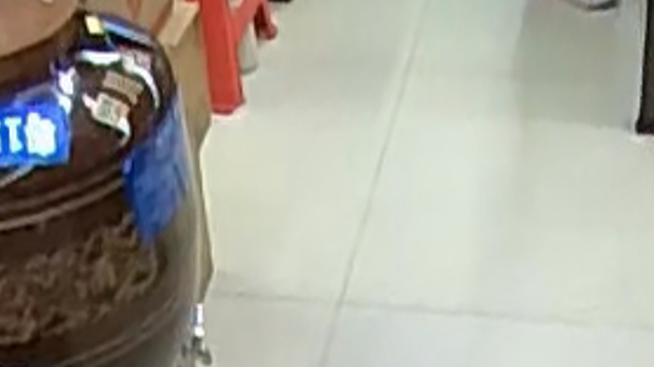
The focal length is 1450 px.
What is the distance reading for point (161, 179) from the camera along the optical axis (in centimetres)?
170.4

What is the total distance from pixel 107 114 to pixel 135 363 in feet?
0.985

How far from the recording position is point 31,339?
158.4 centimetres

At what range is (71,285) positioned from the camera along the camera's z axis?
1575 millimetres

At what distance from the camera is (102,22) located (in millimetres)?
1659

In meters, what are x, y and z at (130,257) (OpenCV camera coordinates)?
(-0.216, 0.081, 1.605)

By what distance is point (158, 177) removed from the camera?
1.696m

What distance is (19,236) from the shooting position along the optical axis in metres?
1.554

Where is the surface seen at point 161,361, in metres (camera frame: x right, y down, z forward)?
(-0.197, 0.211, 1.742)

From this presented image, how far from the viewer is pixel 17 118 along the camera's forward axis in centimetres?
150.3

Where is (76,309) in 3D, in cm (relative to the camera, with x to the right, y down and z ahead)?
(-27.2, 13.6, 158.9)

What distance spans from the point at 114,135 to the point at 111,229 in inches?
6.46

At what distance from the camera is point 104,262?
5.155 feet

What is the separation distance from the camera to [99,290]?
5.195ft

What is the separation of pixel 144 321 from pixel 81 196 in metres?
0.181
